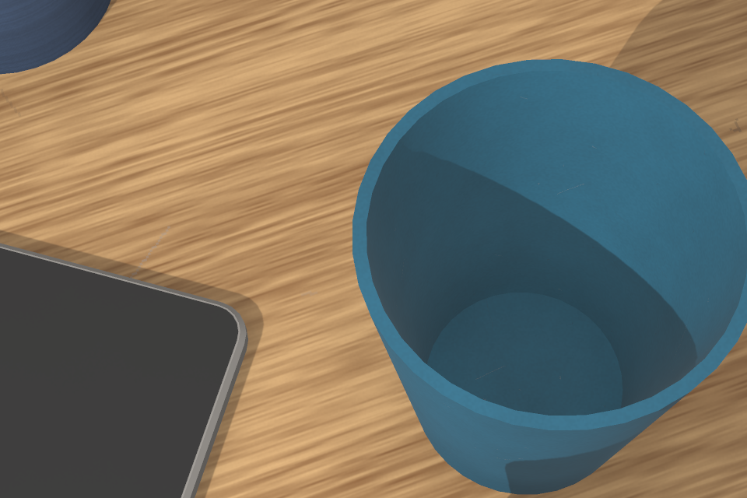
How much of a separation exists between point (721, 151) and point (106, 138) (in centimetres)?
19.6

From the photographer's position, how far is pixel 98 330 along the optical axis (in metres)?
0.38

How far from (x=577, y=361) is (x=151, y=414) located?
0.12 meters

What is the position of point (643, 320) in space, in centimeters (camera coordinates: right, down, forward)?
(6.9, 1.8, 35.3)

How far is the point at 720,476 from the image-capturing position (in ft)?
1.20

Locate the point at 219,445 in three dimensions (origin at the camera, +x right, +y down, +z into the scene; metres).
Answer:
(-0.042, 0.053, 0.374)

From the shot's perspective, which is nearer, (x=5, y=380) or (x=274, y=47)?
(x=5, y=380)

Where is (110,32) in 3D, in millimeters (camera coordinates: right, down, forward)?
(-82, -68, 430)

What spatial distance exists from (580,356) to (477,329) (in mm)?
29

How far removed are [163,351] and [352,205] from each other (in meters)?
0.07

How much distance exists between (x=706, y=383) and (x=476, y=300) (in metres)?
0.07

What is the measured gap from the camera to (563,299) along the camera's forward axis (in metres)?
0.38

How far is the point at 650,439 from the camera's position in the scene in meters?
0.37

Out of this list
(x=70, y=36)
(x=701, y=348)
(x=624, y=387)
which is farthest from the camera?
(x=70, y=36)

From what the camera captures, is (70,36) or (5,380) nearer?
(5,380)

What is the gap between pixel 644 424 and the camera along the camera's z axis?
288mm

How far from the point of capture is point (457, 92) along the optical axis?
301mm

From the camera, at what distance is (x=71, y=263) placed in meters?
0.39

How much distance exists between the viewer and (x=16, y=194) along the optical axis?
1.336 feet

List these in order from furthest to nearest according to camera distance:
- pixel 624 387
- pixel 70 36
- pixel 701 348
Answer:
1. pixel 70 36
2. pixel 624 387
3. pixel 701 348

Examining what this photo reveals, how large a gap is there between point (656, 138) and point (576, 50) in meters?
0.12

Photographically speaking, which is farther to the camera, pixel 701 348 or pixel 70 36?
pixel 70 36

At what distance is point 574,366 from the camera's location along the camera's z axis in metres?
0.38
